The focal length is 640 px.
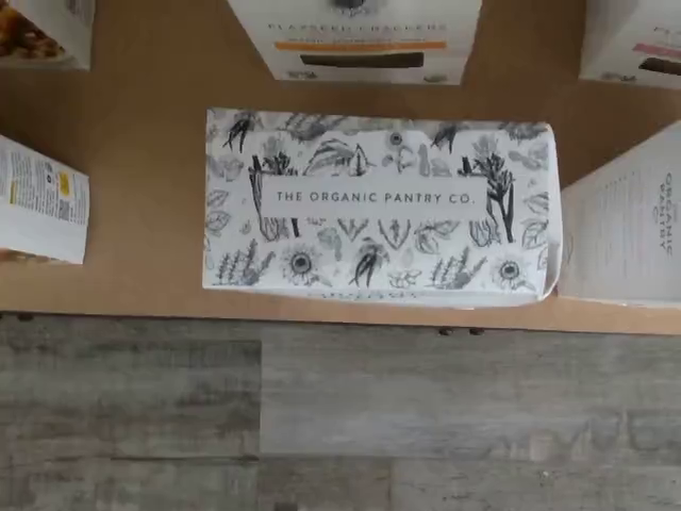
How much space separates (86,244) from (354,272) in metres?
0.261

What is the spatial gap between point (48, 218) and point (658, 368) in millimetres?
410

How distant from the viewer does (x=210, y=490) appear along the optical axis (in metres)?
0.471

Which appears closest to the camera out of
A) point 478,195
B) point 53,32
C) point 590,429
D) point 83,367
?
point 478,195

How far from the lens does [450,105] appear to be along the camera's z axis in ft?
1.348

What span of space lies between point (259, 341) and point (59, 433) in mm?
165

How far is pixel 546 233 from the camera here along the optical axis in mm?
211

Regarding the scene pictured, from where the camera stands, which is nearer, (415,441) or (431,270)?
(431,270)

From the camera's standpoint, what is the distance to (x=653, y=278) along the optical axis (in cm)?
24.8

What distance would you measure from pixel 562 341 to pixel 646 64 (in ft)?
0.639

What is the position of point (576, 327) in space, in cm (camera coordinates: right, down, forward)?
(13.9, 3.7, 39.5)

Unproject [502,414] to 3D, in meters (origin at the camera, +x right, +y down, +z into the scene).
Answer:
(0.110, 0.105, 0.461)

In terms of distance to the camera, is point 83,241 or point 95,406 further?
point 95,406

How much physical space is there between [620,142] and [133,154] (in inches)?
12.12

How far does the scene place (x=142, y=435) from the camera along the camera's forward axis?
0.478 metres

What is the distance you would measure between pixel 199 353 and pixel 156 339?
0.034 m

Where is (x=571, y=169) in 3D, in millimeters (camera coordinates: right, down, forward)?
(138, -60, 399)

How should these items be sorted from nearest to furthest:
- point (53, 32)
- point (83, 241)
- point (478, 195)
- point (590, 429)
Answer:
point (478, 195)
point (53, 32)
point (83, 241)
point (590, 429)

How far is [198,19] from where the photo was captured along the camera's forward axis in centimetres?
42.3

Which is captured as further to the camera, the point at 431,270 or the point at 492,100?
the point at 492,100

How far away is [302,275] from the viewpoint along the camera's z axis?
0.221 m

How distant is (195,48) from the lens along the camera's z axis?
421 mm

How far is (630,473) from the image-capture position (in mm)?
451
